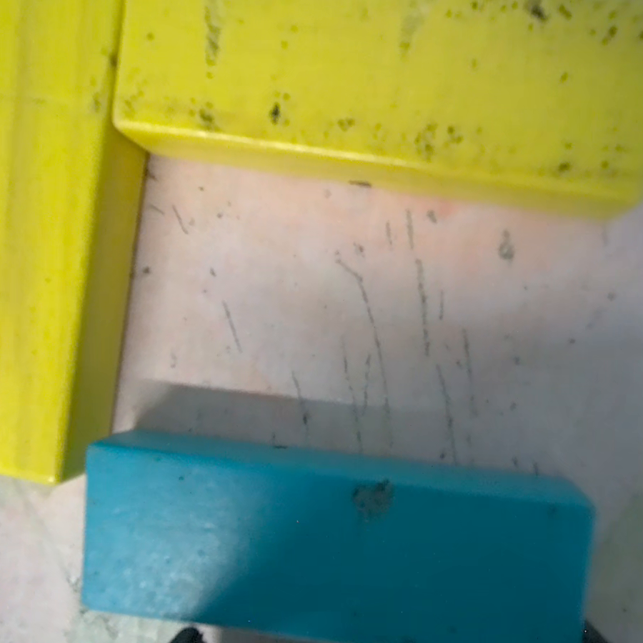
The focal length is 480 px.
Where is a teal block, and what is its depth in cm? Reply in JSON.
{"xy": [423, 558], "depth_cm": 8.4}
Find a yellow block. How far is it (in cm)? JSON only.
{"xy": [42, 168], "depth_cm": 8.5}
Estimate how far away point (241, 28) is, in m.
0.081
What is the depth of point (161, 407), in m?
0.102
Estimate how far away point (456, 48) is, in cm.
7.9
